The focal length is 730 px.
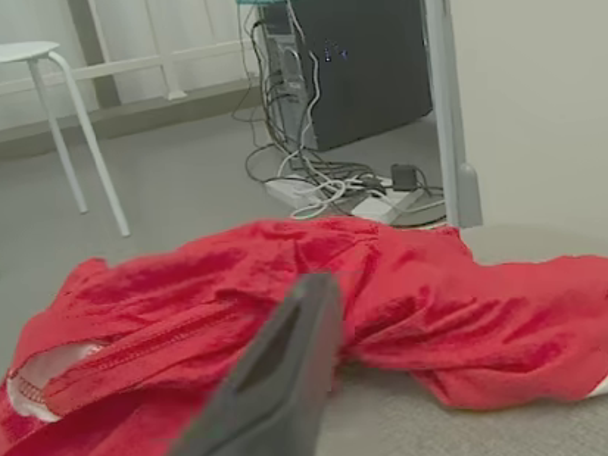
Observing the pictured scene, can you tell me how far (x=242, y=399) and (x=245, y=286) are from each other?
26.2 centimetres

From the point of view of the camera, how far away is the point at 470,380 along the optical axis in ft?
1.050

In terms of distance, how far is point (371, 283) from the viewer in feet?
1.178

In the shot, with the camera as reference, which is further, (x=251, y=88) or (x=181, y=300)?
(x=251, y=88)

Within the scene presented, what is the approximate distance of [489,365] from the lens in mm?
319

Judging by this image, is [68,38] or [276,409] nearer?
[276,409]

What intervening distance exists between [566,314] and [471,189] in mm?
799

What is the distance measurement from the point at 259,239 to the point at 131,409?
9.8 centimetres

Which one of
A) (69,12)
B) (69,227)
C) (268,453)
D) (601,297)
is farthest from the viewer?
(69,12)

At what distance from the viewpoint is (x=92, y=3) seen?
273.1cm

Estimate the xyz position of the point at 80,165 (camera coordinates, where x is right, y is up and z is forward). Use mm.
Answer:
(-677, 194, 2476)

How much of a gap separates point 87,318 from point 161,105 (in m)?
2.533

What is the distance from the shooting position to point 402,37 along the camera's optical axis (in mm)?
2273

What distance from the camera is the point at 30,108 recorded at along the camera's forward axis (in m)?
2.777

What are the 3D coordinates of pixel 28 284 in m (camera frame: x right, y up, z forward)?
(-0.563, -0.120, 1.691)

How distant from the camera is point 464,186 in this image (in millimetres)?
1132

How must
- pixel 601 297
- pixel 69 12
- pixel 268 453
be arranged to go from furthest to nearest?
1. pixel 69 12
2. pixel 601 297
3. pixel 268 453

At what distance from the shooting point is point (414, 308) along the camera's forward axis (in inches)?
13.17

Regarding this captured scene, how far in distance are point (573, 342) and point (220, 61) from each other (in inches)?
107.58

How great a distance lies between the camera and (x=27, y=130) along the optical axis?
2769mm

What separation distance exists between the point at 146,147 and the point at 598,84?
77.58 inches

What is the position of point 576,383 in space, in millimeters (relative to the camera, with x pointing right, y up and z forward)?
(120, -70, 306)

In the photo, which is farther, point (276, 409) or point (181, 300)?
point (181, 300)
